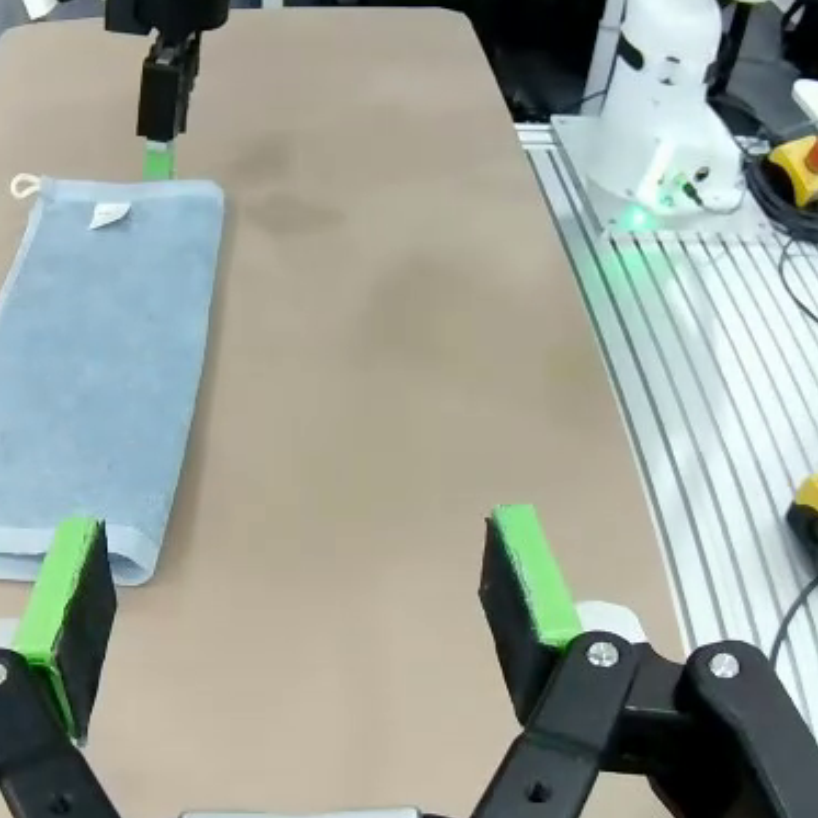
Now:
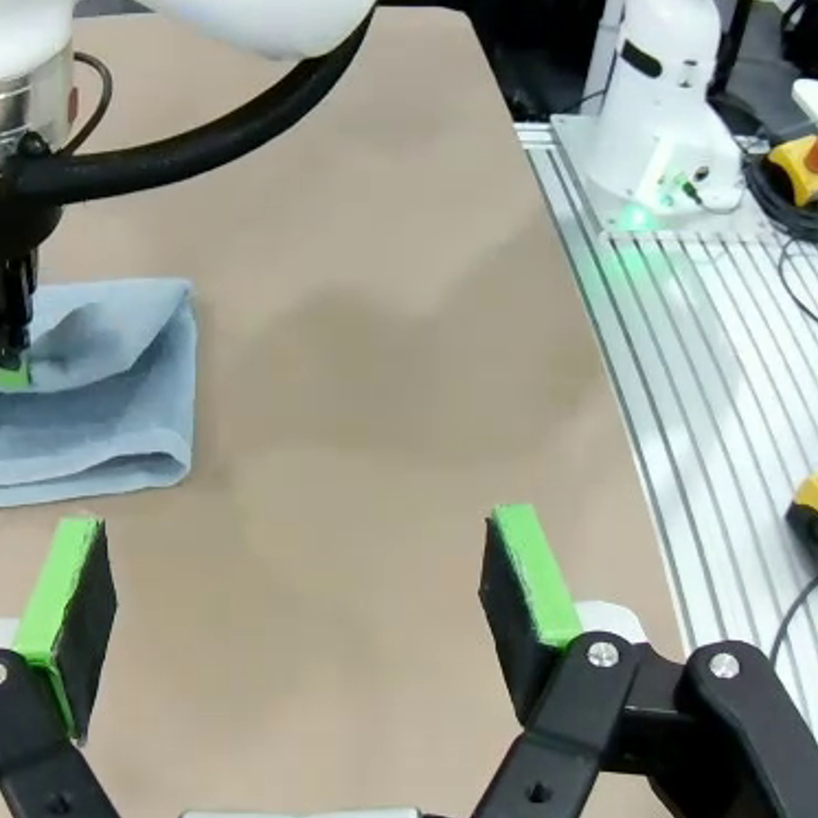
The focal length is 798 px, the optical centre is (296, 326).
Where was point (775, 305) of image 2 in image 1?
[775, 306]
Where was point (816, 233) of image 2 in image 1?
[817, 233]
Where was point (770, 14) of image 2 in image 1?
[771, 14]
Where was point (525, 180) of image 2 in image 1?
[525, 180]
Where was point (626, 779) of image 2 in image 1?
[626, 779]
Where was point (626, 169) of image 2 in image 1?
[626, 170]
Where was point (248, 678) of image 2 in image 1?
[248, 678]
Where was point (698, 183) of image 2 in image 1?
[698, 183]
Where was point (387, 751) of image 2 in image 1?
[386, 750]
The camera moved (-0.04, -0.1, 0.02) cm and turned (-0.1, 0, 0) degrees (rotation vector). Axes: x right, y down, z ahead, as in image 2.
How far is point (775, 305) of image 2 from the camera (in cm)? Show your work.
Same point in image 1: (775, 306)
Lens distortion: too large to triangulate
Depth by eye ≈ 78.2 cm
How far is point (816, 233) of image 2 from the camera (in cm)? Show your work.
Same point in image 1: (817, 233)
Lens distortion: too large to triangulate
Depth by eye ≈ 85.9 cm
